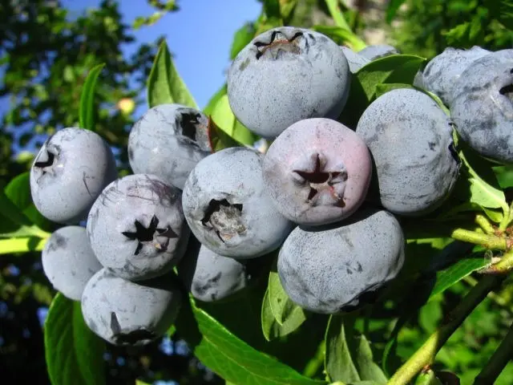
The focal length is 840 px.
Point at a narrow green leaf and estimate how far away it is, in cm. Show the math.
Location: (482, 181)
Edges: (458, 141), (504, 212)
Size in the image = sqrt((504 - 458)**2 + (212 - 141)**2) = 85 px
True size ~ 1.2 cm
Depth = focal length * true size / size in the image = 840 * 1.2 / 85 = 11.9 cm
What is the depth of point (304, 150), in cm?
10.4
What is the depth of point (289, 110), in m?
0.11
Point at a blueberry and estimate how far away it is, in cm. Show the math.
Location: (409, 151)
Edges: (396, 90), (423, 213)
Size in the image = sqrt((423 - 396)**2 + (213 - 90)**2) = 126 px
True size ~ 1.6 cm
Depth = focal length * true size / size in the image = 840 * 1.6 / 126 = 10.7 cm
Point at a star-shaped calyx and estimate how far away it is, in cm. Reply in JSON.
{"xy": [321, 180], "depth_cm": 10.5}
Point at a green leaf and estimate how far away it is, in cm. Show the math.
Location: (376, 79)
Edges: (339, 118), (414, 55)
Size in the image = sqrt((414 - 339)**2 + (118 - 55)**2) = 98 px
True size ~ 1.4 cm
Depth = focal length * true size / size in the image = 840 * 1.4 / 98 = 12.0 cm
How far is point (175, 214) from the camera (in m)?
0.12
